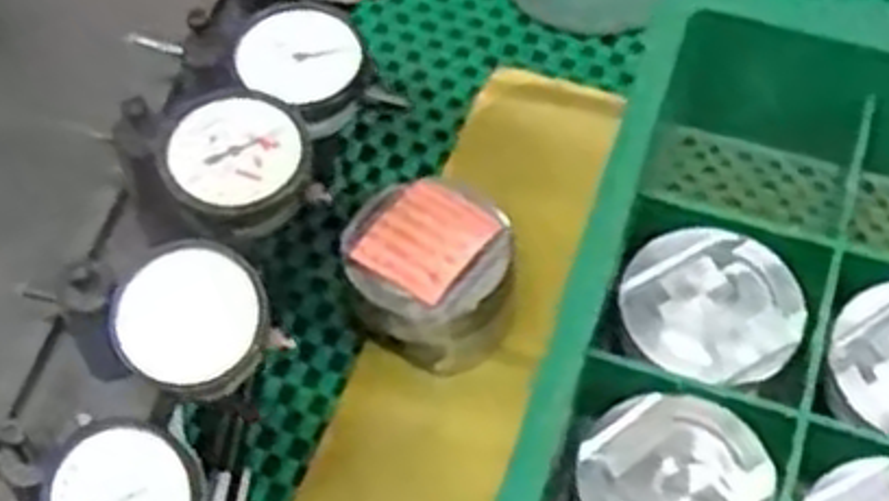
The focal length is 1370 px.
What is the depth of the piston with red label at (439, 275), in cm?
69.1
